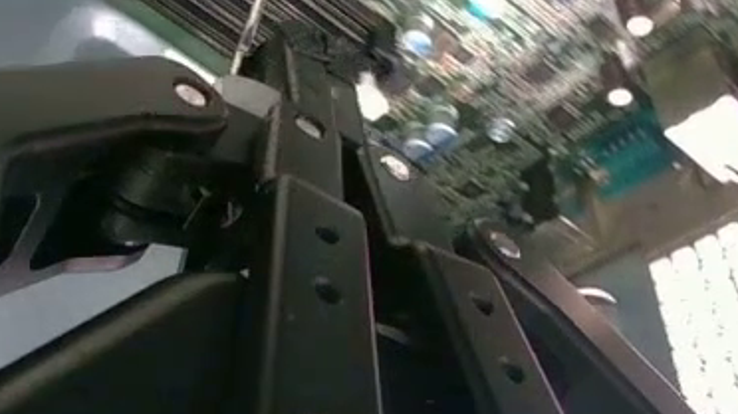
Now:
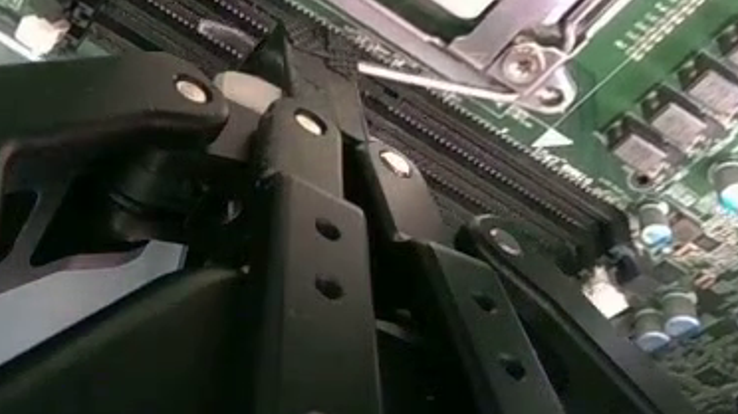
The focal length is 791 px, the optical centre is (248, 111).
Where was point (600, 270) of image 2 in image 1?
[367, 75]
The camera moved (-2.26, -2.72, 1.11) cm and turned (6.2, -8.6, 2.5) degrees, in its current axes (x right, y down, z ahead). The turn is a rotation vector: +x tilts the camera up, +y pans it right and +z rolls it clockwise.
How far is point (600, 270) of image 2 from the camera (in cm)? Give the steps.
Match in image 1: (367, 75)
Lens distortion: small
Without the rotation = (367, 75) rotated by (-6.2, 8.6, -2.5) degrees = (492, 153)
Parallax in y = 153 - 270 = -117 px
Pixels from centre = 153 - 111 = 42 px
Depth = (focal length * move down - pixels from centre * move ahead) / parallax = (791 * (-2.72) - 42 * 1.11) / (-117) = (-2151.52 - 46.62) / (-117) = -2198.14 / (-117) = 18.8 cm
